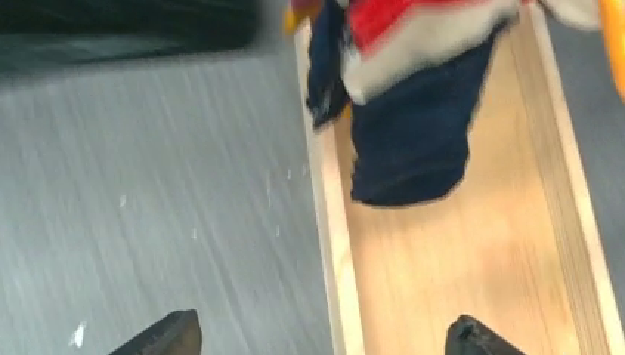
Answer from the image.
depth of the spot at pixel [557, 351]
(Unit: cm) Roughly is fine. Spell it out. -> Fifty-five centimetres.
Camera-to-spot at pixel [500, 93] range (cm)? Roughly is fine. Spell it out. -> Sixty-four centimetres.
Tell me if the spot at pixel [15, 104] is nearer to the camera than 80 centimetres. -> Yep.
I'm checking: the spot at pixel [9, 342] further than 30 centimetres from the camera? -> Yep.
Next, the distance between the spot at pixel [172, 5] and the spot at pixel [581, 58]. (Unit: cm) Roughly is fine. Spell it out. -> Sixty-eight centimetres.
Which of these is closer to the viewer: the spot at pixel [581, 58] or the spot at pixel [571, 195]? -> The spot at pixel [571, 195].
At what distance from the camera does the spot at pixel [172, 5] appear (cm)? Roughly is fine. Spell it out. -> Eight centimetres.
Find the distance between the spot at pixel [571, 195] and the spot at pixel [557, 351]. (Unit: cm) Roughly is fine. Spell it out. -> Fourteen centimetres.
